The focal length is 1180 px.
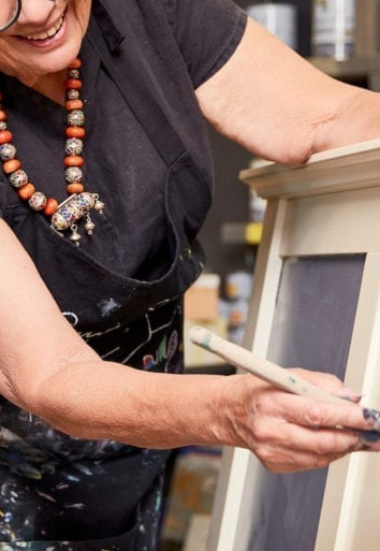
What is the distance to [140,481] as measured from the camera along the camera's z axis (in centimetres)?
154

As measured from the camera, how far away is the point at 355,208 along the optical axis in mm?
1183

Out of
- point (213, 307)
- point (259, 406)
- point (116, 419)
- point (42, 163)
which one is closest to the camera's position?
point (259, 406)

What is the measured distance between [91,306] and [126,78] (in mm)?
272

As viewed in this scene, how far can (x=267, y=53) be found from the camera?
143cm

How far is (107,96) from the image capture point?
1.38 metres

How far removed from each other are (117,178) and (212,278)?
1803 millimetres

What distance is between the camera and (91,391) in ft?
3.40

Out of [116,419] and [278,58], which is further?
[278,58]

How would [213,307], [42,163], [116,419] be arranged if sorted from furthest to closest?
1. [213,307]
2. [42,163]
3. [116,419]

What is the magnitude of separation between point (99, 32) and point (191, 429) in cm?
60

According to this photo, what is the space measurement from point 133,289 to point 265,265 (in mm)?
194

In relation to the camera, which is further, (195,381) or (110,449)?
(110,449)

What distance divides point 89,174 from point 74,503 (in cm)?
42

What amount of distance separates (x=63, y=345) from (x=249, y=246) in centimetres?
256

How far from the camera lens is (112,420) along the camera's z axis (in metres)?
1.02

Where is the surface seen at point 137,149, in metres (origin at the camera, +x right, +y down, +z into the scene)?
(-0.06, -0.15, 1.37)

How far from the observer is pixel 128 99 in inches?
54.3

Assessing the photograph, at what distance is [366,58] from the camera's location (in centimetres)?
310

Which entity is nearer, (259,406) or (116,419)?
(259,406)

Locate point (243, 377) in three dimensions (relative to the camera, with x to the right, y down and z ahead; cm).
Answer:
(4, 8, 90)

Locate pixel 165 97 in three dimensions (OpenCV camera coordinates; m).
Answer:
(-0.03, -0.21, 1.39)

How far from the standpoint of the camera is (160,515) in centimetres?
164
